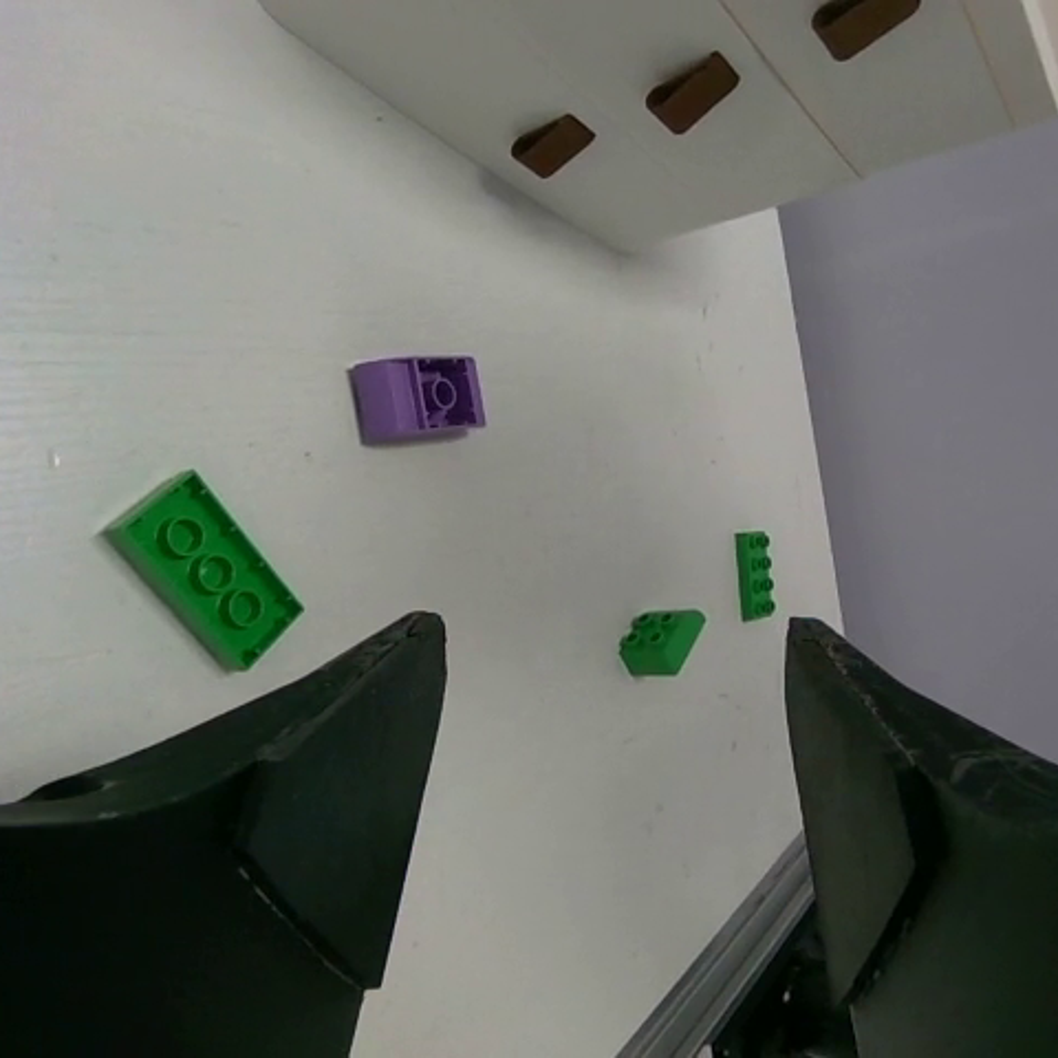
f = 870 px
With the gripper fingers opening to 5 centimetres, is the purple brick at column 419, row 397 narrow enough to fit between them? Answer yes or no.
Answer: Yes
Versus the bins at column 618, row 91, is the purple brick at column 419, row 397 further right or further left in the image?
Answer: left
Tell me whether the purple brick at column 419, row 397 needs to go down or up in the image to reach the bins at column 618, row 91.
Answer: up
